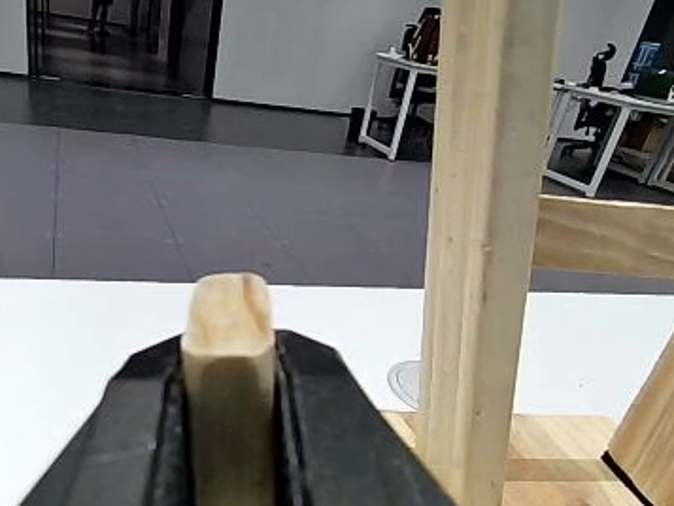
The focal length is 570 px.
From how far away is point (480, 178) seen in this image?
0.586 ft

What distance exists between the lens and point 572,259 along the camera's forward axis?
202mm

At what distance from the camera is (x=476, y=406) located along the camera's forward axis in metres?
0.198

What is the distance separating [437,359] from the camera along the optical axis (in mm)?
209

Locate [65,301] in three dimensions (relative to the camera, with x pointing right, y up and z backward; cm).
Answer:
(-18.1, -3.1, -36.4)

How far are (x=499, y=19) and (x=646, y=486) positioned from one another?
0.206 metres

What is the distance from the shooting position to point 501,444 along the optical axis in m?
0.206

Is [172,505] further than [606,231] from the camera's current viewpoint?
No

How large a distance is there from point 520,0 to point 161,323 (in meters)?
0.274

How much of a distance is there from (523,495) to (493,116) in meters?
0.161

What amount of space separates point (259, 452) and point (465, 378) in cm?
13.3

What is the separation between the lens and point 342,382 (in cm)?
7.4

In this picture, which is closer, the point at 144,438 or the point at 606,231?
the point at 144,438

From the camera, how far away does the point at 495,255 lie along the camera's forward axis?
184 mm

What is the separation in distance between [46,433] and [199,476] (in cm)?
20.8

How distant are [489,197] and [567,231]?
3.8 cm

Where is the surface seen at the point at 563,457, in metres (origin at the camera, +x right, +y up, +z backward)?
(0.108, -0.098, -0.275)

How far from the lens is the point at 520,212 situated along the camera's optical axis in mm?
182

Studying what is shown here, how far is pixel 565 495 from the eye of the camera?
248 millimetres

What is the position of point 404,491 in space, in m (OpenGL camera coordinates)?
(0.007, -0.025, -0.059)
